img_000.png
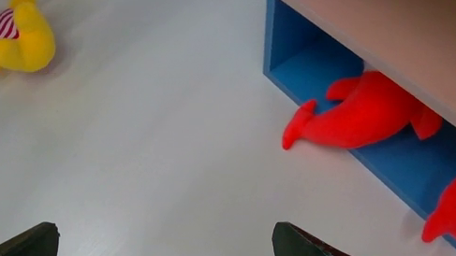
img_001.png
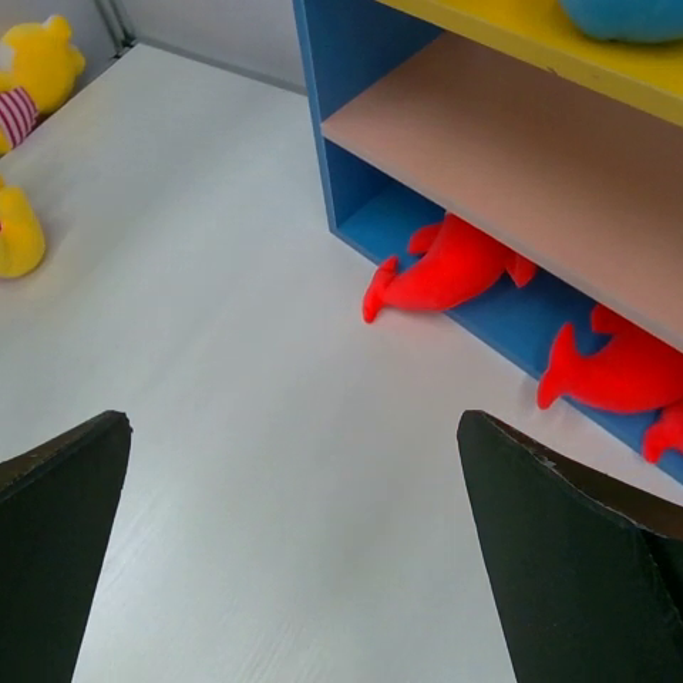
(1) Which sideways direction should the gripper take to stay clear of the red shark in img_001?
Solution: left
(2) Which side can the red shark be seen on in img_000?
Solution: right
